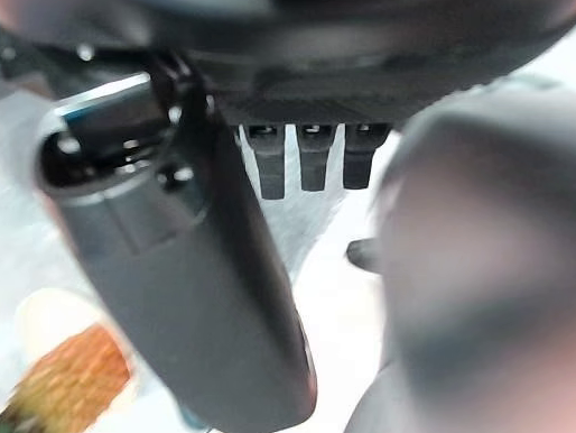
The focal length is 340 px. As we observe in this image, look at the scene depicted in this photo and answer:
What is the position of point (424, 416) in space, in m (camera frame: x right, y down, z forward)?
(0.042, 0.062, 0.104)

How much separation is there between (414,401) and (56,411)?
0.36m

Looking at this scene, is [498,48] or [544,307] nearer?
[498,48]

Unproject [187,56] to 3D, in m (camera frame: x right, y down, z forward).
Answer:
(-0.015, -0.023, 0.049)

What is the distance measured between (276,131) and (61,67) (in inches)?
3.28

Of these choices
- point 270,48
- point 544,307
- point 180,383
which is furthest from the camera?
point 544,307

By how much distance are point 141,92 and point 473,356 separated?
0.11 metres

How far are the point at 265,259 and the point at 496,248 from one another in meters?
0.10

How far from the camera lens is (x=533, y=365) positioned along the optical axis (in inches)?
3.67

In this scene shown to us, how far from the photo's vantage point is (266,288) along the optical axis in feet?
0.21

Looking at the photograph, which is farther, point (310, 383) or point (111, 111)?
point (310, 383)

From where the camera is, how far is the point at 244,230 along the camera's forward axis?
60 mm

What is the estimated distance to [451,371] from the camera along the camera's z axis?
10.6 cm

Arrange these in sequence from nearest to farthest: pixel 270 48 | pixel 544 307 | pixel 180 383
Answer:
pixel 270 48 < pixel 180 383 < pixel 544 307

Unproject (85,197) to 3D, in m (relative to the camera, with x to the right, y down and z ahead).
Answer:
(-0.027, -0.003, 0.045)

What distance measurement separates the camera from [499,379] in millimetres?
96

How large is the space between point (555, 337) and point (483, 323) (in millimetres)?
18

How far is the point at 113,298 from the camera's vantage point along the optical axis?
0.06 meters

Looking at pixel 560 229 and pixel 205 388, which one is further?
pixel 560 229

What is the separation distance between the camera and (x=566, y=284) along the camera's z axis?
10.2cm

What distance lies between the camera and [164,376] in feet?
0.22

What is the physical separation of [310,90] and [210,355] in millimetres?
53

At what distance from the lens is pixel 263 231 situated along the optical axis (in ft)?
0.22
